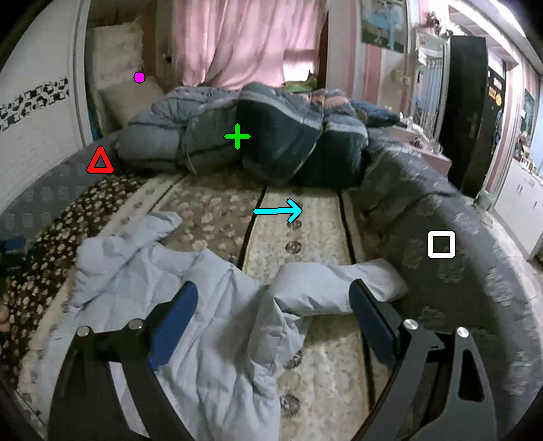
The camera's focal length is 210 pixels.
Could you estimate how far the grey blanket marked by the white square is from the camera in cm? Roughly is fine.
33 cm

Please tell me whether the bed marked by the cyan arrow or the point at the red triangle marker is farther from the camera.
the point at the red triangle marker

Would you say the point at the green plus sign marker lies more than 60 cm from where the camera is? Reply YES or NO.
YES

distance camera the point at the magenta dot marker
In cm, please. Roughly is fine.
129 cm

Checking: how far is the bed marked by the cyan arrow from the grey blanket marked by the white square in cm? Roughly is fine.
49 cm

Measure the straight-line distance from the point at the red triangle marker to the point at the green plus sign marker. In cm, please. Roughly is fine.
92 cm

